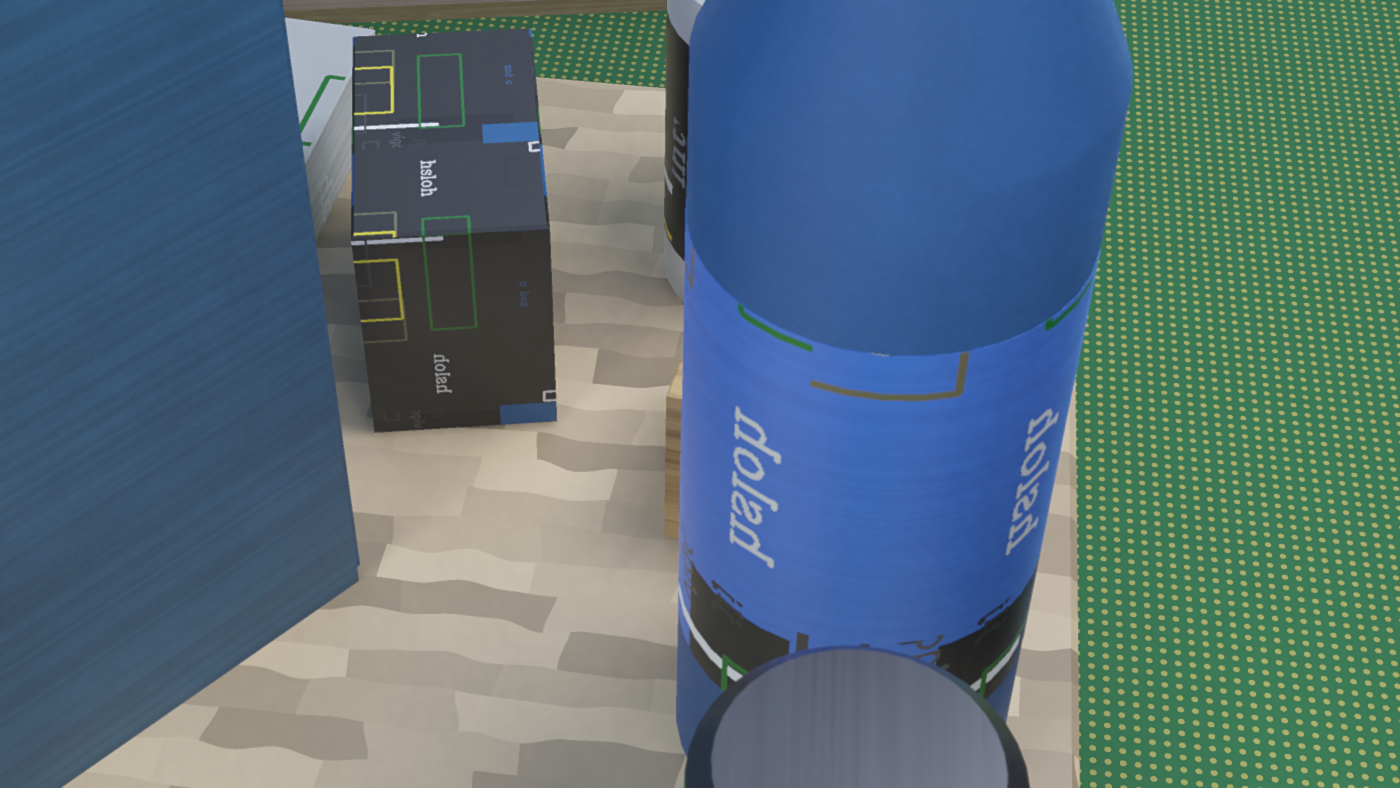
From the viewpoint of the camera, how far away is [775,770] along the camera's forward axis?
32.7cm

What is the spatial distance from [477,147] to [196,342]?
12.1cm

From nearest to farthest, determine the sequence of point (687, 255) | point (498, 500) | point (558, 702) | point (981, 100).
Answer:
1. point (981, 100)
2. point (687, 255)
3. point (558, 702)
4. point (498, 500)

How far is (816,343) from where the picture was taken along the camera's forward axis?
0.372 meters

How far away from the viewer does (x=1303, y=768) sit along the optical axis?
128.0 cm

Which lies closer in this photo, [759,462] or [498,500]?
[759,462]

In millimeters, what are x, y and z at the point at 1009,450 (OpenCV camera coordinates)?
(57, 10, 396)

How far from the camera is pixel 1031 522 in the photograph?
1.385 feet

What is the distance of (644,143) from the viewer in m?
0.651

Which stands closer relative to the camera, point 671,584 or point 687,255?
point 687,255

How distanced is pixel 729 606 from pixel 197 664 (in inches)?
5.40

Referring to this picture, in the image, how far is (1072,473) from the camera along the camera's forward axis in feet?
1.833

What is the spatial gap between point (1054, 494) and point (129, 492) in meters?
0.233

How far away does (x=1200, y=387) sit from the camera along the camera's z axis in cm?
150.8

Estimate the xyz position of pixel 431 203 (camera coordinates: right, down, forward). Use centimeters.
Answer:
(-6.5, -4.6, 52.4)

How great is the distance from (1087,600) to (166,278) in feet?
3.340

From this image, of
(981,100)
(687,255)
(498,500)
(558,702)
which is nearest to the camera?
(981,100)

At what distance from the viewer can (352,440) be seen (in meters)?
0.561

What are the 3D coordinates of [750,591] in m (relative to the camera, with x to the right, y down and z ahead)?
(0.010, 0.039, 0.426)

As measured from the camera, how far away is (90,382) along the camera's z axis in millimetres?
424

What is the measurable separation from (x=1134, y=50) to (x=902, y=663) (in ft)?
4.992

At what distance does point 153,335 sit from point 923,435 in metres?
0.157
